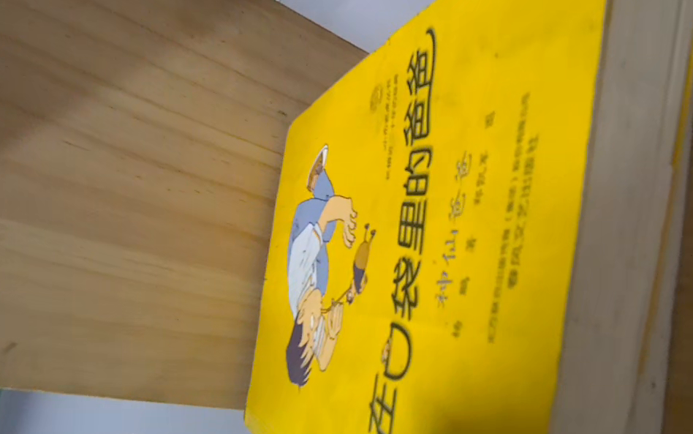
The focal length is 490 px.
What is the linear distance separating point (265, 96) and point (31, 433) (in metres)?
0.55

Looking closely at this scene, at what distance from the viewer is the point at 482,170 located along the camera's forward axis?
0.307 ft

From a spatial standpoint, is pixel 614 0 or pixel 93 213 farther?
pixel 93 213

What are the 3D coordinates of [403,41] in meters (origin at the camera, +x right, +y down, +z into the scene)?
(0.018, -0.048, 0.147)

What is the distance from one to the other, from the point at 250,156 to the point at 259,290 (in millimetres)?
66

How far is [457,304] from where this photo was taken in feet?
0.31

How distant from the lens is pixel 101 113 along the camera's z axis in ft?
0.83

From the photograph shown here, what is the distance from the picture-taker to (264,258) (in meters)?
0.28

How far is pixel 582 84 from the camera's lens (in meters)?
0.07

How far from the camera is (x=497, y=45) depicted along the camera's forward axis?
0.321ft

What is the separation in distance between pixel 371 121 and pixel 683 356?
0.357 feet

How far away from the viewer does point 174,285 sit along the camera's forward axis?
25.8cm

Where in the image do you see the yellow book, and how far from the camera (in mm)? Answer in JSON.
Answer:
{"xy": [433, 278], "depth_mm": 104}

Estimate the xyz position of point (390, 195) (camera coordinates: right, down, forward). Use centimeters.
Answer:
(1.3, -0.5, 13.5)

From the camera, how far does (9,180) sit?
239mm

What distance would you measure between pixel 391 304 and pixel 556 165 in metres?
0.06

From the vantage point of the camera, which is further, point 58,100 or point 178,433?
point 178,433

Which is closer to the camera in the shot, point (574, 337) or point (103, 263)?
point (574, 337)
